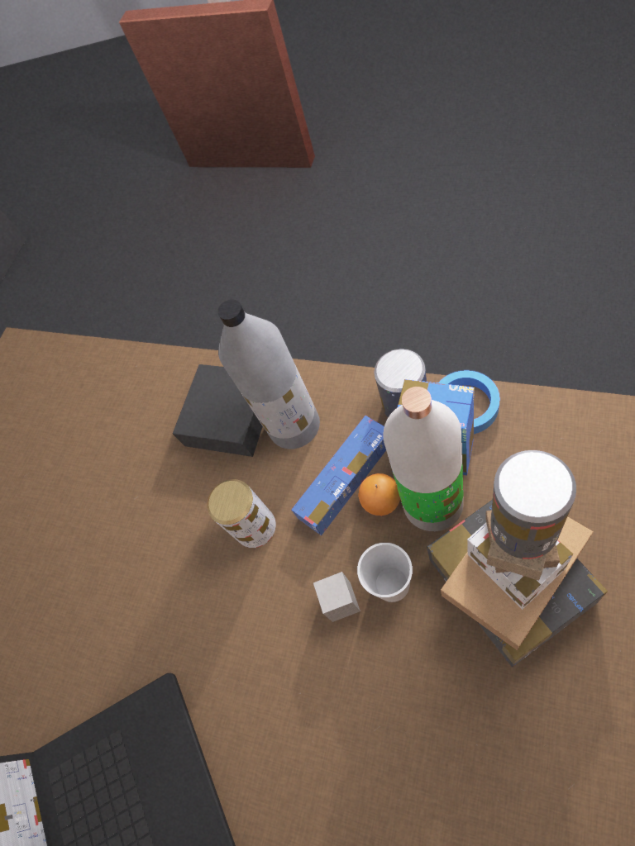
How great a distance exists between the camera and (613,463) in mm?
862

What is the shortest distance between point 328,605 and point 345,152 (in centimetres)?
229.9

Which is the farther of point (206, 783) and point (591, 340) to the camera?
point (591, 340)

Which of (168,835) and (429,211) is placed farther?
(429,211)

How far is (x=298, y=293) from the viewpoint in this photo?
7.567 feet

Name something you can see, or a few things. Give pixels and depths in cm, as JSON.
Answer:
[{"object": "can", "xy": [531, 503], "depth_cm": 50.5}]

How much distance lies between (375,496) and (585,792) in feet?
1.39

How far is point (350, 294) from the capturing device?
225.0 centimetres

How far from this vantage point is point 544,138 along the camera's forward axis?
94.27 inches

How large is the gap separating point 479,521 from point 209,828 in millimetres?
510

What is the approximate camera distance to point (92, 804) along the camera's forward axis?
0.80 metres

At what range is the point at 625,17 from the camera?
8.572 feet

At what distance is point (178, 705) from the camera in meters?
0.83

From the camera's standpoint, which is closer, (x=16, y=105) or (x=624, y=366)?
(x=624, y=366)

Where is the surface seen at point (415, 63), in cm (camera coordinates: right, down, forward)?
(44.9, -164.9, 278.5)

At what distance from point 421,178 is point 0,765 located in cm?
233.4

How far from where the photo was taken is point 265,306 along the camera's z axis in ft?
7.59

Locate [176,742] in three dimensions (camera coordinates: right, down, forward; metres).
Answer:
(-0.187, 0.425, 0.809)
